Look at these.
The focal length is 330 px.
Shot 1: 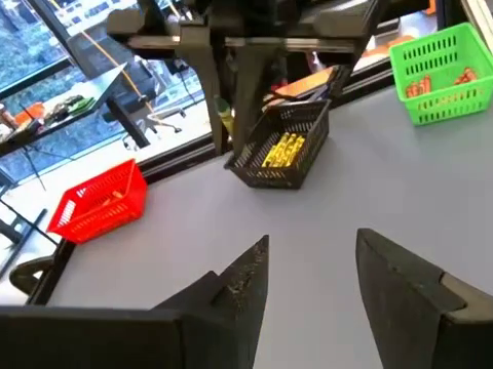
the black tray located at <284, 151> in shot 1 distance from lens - 0.5 m
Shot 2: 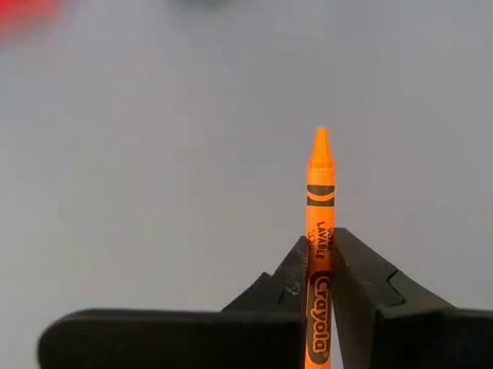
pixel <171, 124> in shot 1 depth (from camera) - 3.0 m
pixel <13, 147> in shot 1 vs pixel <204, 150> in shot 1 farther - pixel <13, 147> in shot 1
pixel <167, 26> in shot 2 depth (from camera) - 0.4 m
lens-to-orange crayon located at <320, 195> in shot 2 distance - 0.1 m
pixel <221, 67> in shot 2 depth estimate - 0.3 m
